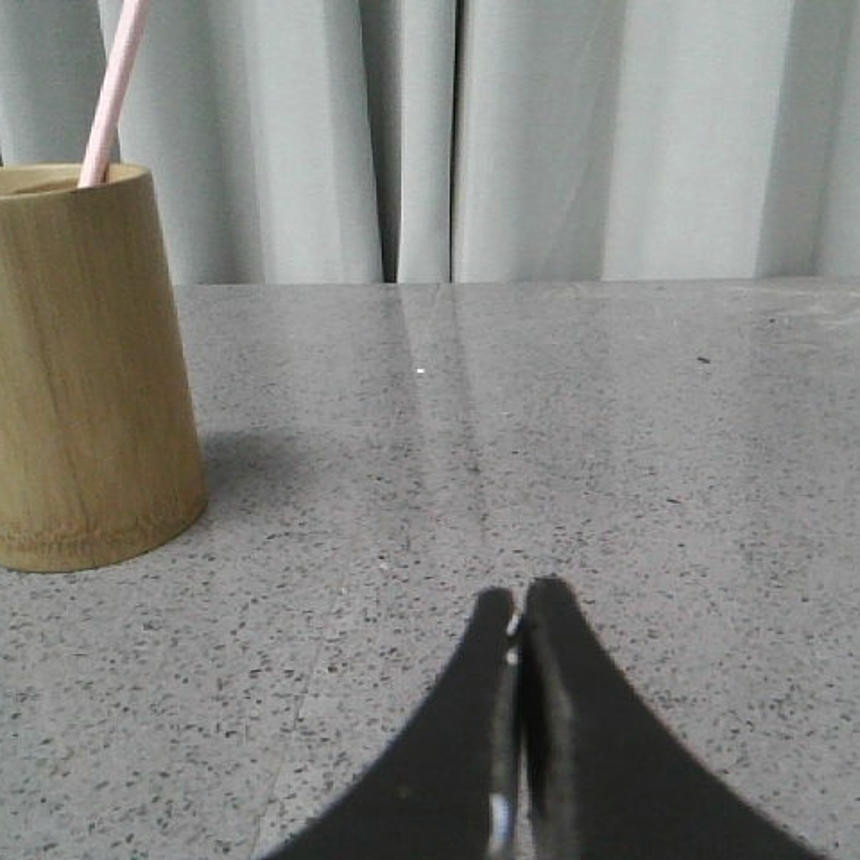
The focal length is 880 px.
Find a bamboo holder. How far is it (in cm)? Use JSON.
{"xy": [76, 443], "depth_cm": 29.0}
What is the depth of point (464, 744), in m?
0.076
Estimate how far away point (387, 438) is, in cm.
41.1
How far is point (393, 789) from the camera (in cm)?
7.0
